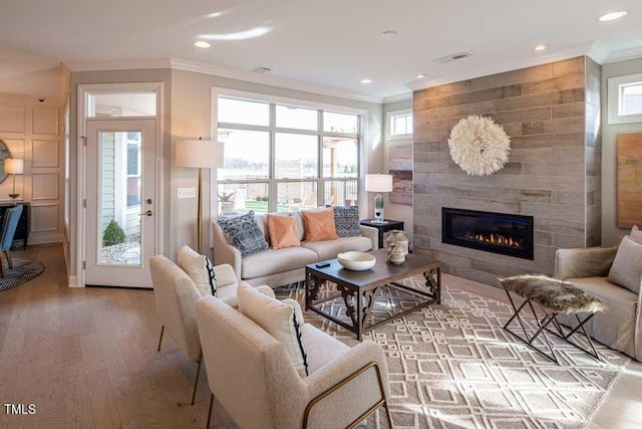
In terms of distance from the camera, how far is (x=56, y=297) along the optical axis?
161 inches

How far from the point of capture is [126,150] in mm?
4410

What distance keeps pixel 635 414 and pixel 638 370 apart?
655mm

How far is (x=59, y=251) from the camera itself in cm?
643

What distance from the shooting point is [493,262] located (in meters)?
4.61

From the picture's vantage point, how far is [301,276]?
4.46m

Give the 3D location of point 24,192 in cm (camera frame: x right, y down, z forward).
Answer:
(-545, -41, 674)

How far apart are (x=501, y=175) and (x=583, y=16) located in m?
1.83

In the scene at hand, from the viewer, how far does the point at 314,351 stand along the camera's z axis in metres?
2.04

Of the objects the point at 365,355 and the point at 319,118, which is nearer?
the point at 365,355

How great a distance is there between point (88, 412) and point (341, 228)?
3589mm

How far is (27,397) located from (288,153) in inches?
159

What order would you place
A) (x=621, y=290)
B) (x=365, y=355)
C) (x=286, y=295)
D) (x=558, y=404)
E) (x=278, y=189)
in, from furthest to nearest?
(x=278, y=189) > (x=286, y=295) > (x=621, y=290) > (x=558, y=404) > (x=365, y=355)

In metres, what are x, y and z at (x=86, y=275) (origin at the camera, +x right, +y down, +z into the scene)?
(-2.86, 0.75, 4.48)

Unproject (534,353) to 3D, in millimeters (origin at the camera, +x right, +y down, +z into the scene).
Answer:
(1670, 1084, 2875)

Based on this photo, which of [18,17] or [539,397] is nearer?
[539,397]

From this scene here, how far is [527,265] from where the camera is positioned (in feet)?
14.1

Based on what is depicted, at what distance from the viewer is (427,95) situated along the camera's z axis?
5227 millimetres

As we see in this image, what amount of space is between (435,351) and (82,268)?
4.15 metres

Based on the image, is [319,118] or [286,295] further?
[319,118]

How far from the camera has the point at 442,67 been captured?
4.54m

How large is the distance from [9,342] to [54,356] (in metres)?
0.57

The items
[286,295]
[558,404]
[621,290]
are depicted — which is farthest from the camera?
[286,295]
